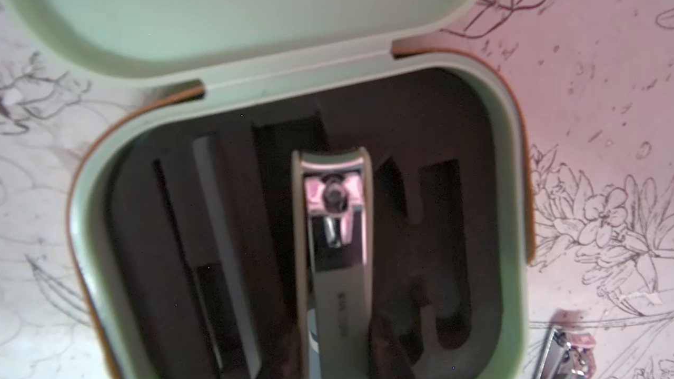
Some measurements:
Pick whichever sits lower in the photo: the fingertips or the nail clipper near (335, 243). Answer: the fingertips
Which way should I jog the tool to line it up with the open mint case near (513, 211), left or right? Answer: right
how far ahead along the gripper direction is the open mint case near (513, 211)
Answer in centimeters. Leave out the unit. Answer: 1.7
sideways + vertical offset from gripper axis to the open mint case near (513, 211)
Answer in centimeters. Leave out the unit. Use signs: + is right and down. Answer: 4.9, -2.7
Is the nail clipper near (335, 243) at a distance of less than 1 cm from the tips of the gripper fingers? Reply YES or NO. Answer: NO
